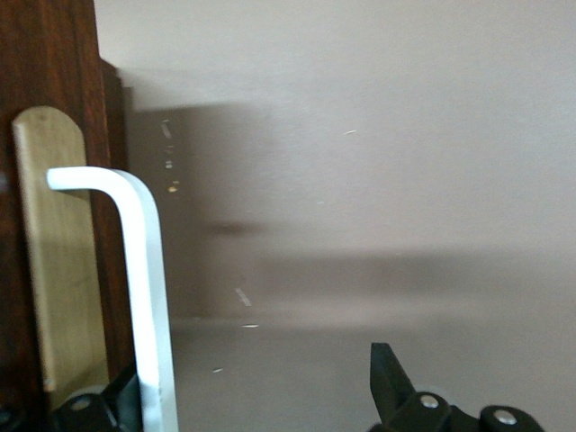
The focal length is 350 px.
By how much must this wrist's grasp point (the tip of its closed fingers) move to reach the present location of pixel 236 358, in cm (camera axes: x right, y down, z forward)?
(-3.3, 4.7, 11.1)

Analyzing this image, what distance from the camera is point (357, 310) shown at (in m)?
0.261

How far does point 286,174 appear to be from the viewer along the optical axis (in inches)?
10.09

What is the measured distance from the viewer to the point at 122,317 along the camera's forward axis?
16.4 cm

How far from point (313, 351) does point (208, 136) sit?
182 mm

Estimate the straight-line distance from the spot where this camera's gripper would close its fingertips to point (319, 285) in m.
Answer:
0.104

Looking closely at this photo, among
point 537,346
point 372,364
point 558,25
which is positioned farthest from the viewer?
point 537,346

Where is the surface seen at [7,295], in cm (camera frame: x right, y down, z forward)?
(-9.4, 2.5, 11.5)

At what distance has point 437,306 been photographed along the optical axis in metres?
0.255

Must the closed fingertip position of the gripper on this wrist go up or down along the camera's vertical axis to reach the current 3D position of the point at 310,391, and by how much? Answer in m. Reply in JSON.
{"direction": "down", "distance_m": 0.072}

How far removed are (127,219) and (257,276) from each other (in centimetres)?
15.8

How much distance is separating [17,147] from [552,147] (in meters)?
0.298

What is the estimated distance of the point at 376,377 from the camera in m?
0.138

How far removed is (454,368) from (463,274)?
0.072 m

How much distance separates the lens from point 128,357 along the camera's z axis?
0.167m

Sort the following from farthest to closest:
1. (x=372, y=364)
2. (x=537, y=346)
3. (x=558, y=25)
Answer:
(x=537, y=346) → (x=558, y=25) → (x=372, y=364)

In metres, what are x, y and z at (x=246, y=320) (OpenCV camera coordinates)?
(-0.035, 0.078, 0.271)

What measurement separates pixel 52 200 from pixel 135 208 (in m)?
0.037

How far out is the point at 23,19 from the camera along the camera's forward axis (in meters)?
0.127

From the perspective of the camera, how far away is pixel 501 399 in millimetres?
257

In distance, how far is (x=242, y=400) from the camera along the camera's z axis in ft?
0.913

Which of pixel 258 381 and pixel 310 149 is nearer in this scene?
pixel 310 149

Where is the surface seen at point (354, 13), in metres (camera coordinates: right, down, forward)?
(0.044, -0.143, 0.241)

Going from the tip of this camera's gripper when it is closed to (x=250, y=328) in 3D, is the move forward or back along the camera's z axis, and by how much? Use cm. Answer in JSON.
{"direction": "forward", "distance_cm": 10.7}

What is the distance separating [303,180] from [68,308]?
168mm

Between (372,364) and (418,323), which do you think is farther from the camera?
(418,323)
